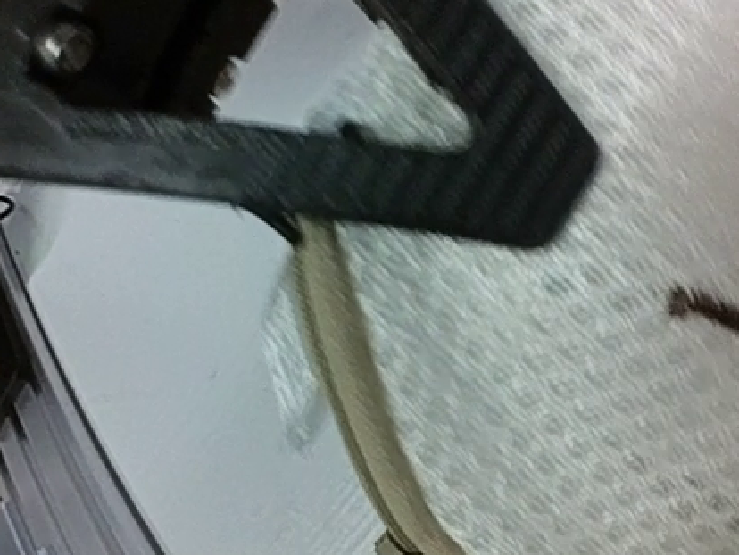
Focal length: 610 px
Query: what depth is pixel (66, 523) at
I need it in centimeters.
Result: around 28.7 cm
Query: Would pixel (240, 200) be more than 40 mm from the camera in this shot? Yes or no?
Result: yes
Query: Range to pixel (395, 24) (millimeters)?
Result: around 67 mm
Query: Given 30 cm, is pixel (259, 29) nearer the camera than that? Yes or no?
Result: yes
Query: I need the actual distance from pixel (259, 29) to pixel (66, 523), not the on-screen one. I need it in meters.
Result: around 0.292 m
